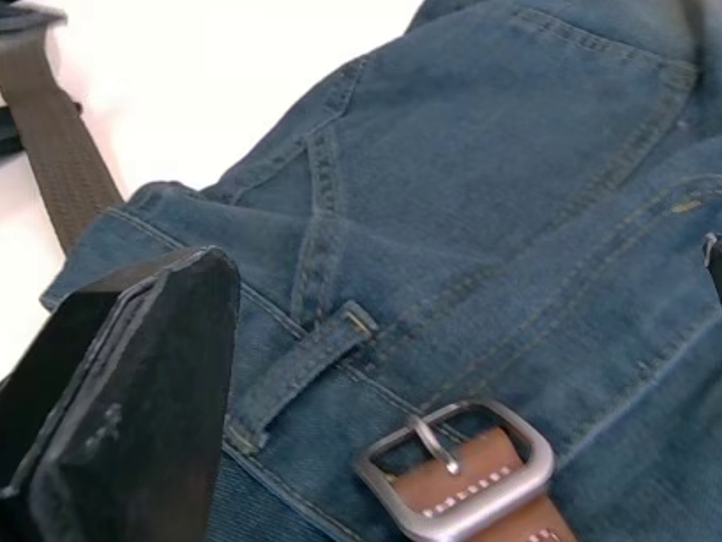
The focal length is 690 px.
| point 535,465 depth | 157 mm |
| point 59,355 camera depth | 68 mm |
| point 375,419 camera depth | 198 mm |
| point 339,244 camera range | 250 mm |
